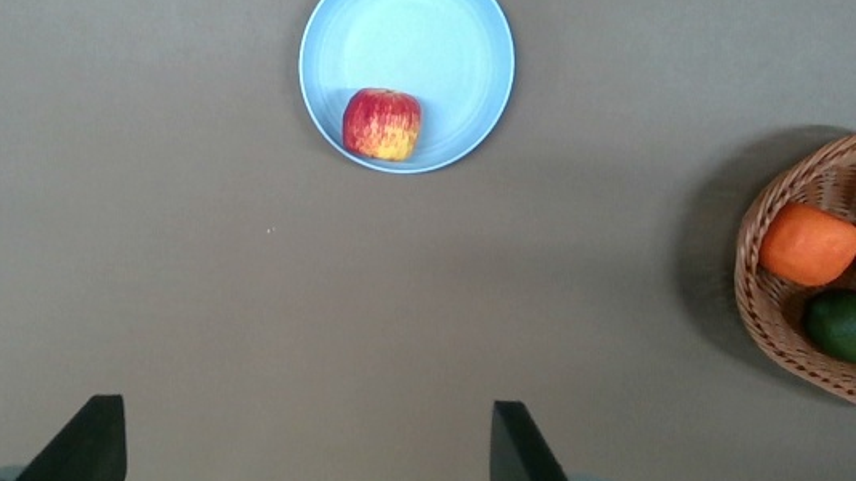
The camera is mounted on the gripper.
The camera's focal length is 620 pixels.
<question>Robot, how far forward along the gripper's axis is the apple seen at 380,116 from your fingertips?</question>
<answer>The apple seen at 380,116: 0.393 metres.</answer>
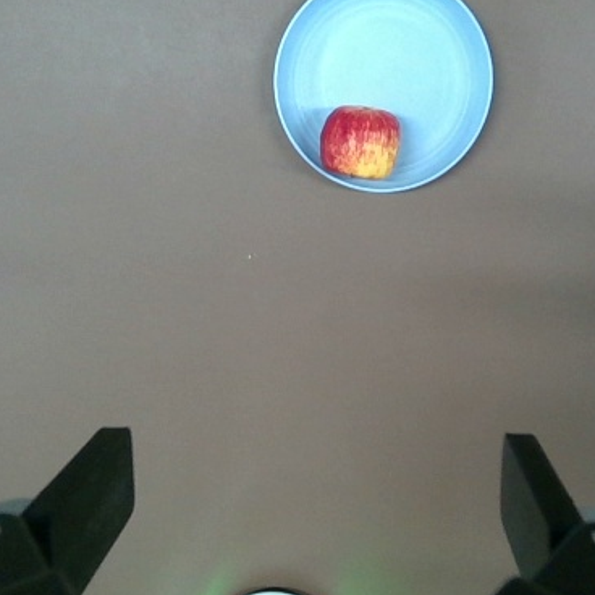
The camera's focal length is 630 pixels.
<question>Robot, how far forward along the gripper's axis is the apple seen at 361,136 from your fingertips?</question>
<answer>The apple seen at 361,136: 0.384 metres.</answer>
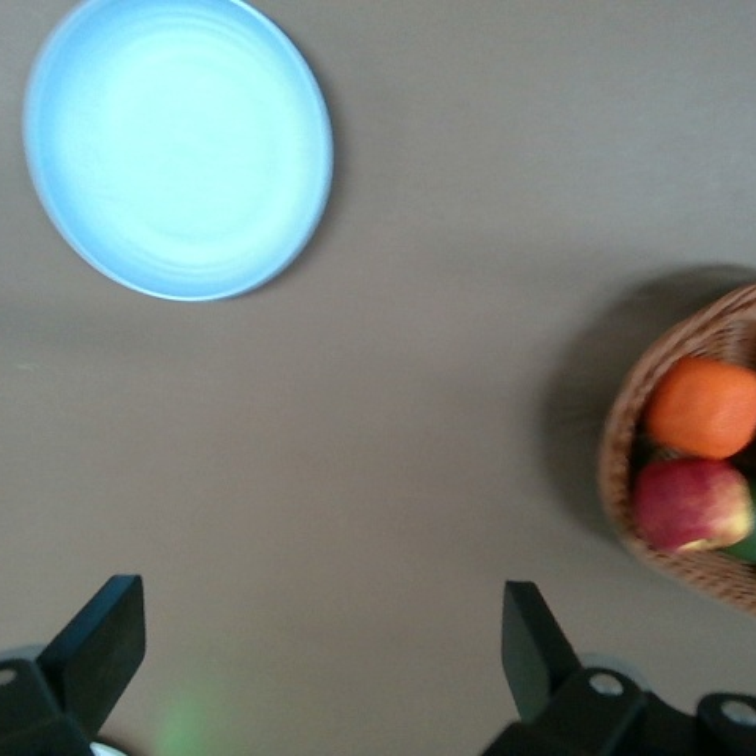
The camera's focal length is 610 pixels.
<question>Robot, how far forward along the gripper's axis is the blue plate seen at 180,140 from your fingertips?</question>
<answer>The blue plate seen at 180,140: 0.270 metres.</answer>
